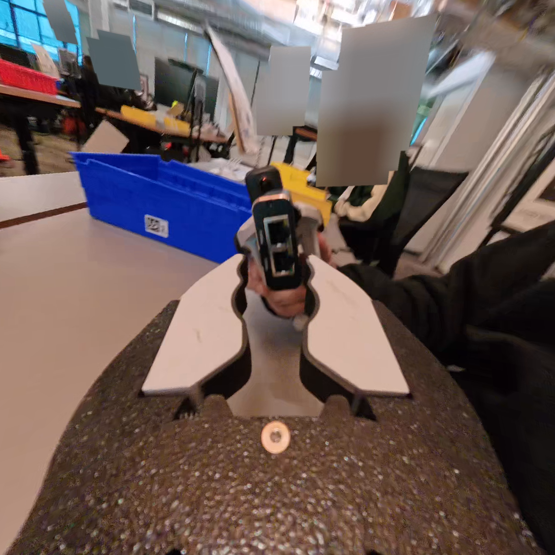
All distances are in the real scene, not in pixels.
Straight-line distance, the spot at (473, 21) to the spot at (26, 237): 3997 millimetres.
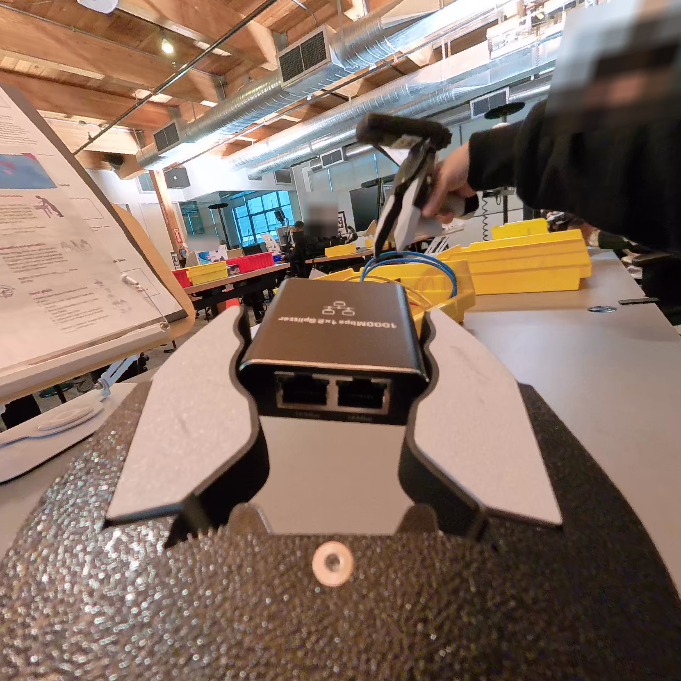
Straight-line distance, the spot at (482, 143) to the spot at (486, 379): 447 millimetres.
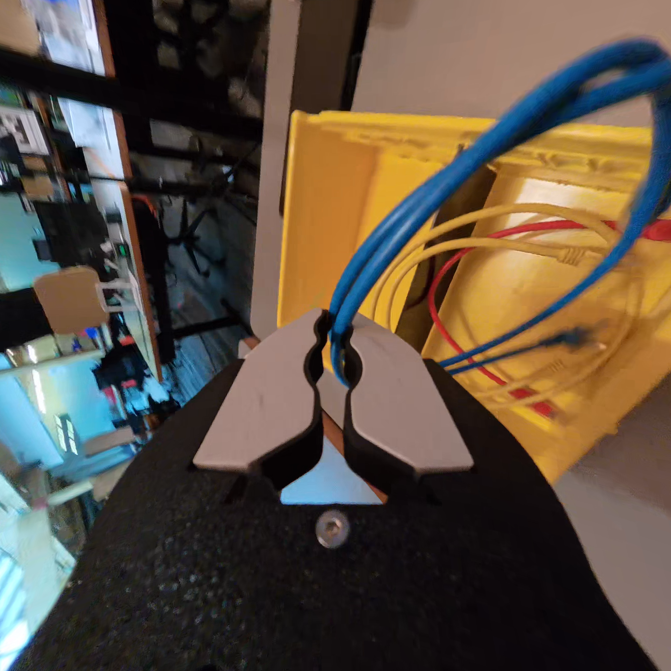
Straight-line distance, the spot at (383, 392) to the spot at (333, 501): 522 millimetres.
